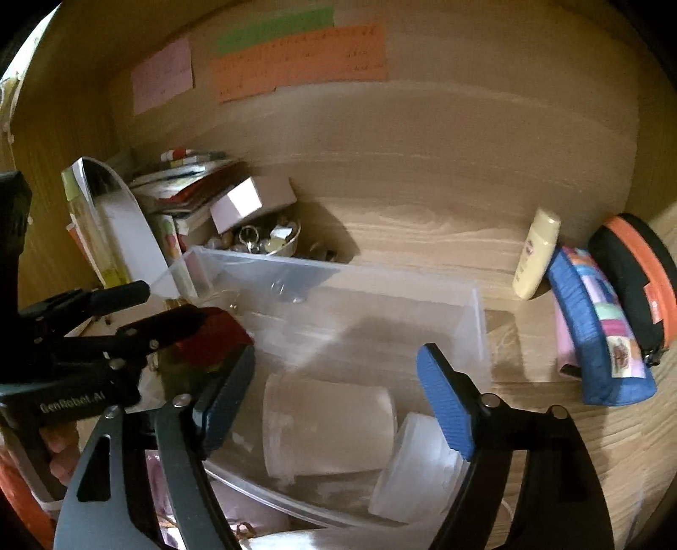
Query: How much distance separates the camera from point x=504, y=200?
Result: around 0.230 m
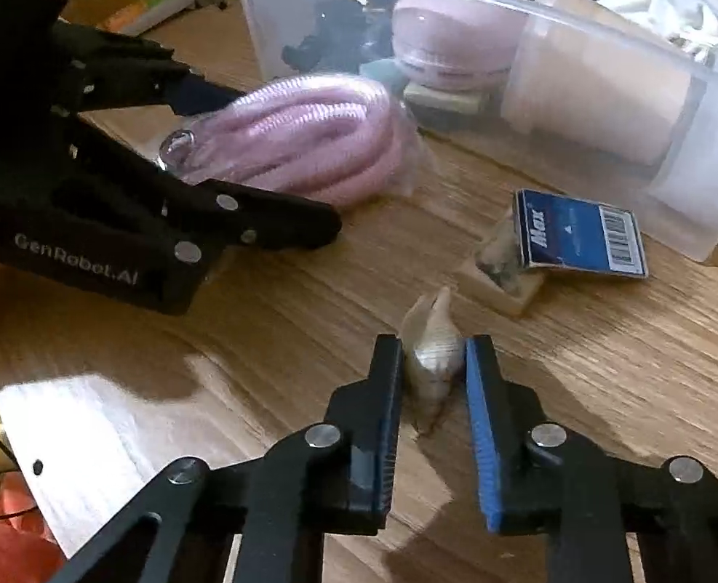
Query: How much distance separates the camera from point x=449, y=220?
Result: around 0.162 m
